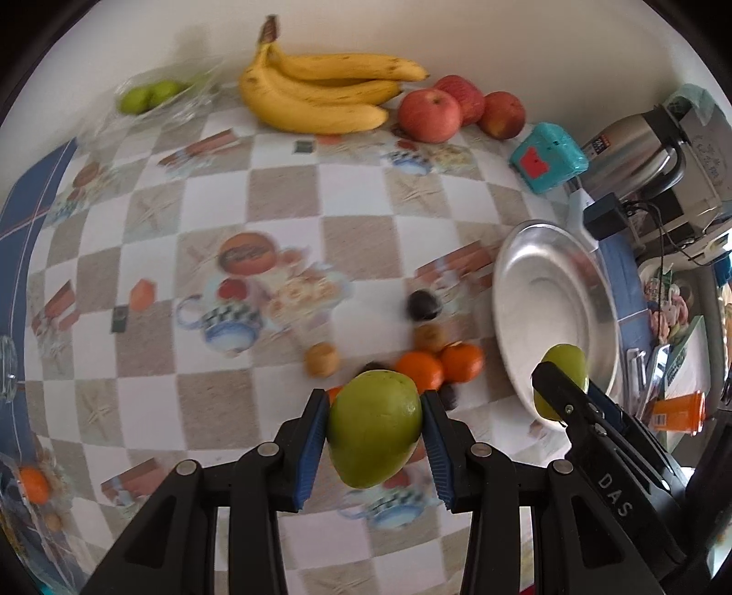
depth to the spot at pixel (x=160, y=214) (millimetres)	196
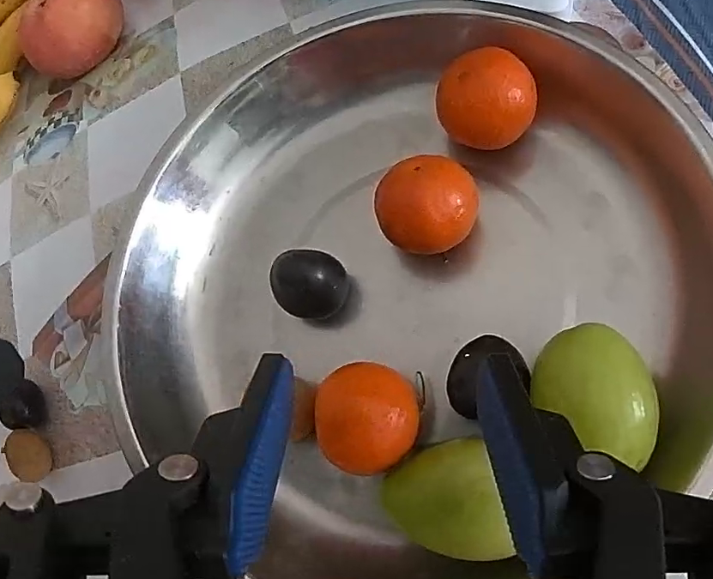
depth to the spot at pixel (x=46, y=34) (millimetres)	249
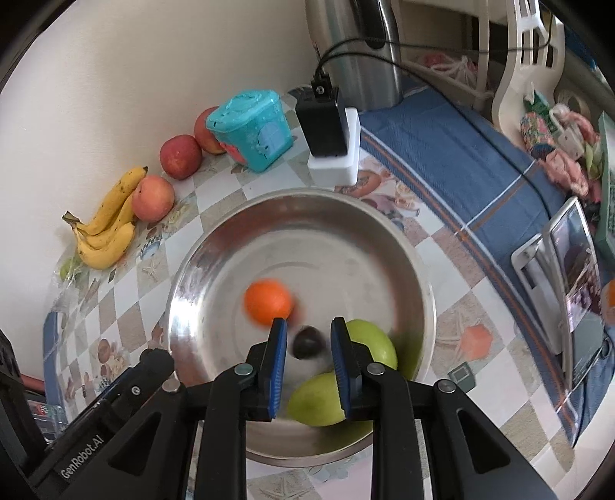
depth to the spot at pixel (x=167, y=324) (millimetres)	197
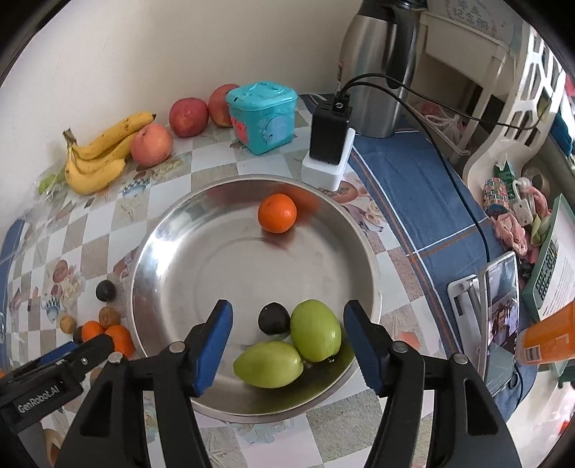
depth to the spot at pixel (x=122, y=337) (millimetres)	157
